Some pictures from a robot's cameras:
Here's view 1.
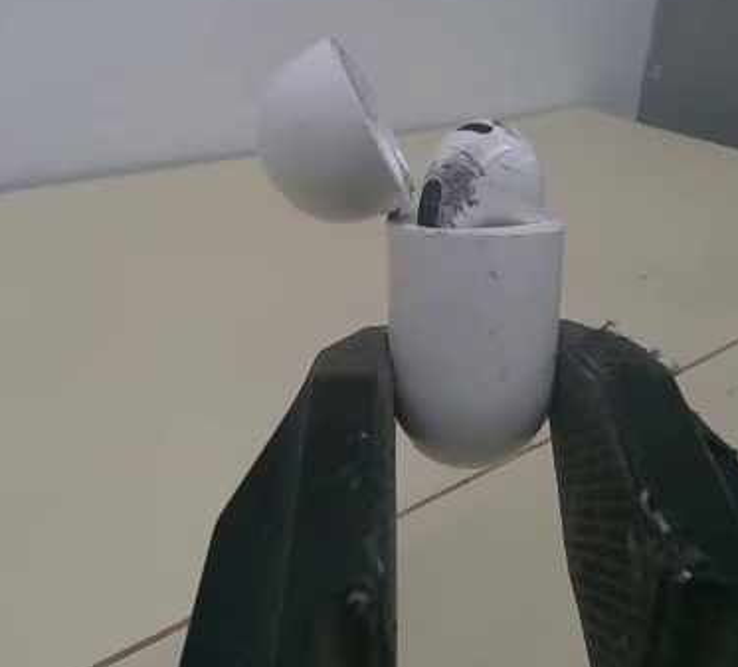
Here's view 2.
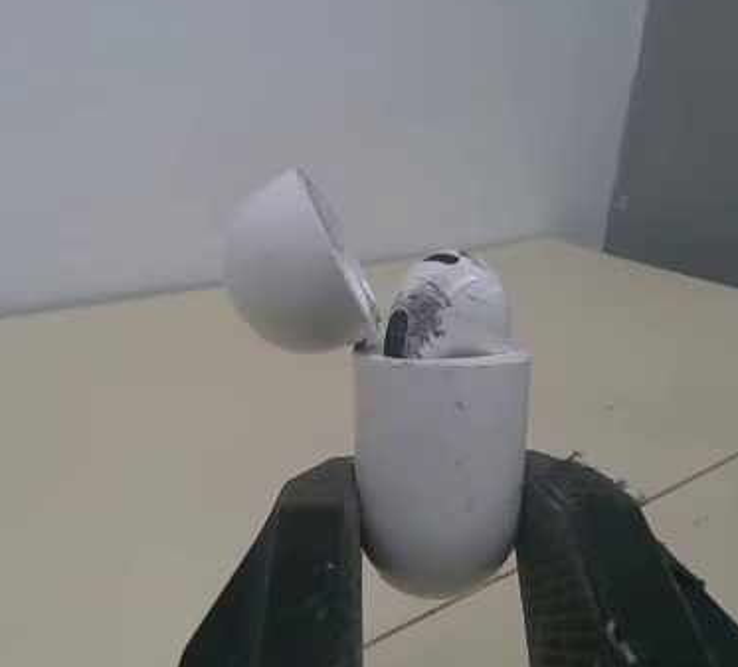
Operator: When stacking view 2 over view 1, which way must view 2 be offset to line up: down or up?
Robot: up
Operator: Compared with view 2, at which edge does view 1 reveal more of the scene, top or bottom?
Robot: bottom
